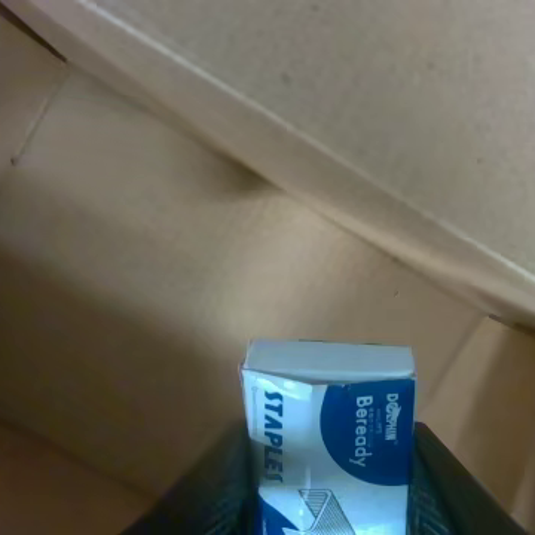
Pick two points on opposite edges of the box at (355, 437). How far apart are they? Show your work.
Real size ≈ 2.7 cm
Endpoints: (250, 437), (412, 437)
Apparent size = 412 - 250 = 162 px
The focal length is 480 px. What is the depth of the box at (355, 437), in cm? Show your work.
Distance = focal length * real size / apparent size = 480 * 2.7 / 162 = 8.0 cm
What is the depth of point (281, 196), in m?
0.184
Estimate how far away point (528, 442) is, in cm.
12.9
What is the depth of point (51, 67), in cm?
16.5
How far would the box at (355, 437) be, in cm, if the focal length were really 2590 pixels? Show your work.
Distance = focal length * real size / apparent size = 2590 * 2.7 / 162 = 43.2 cm
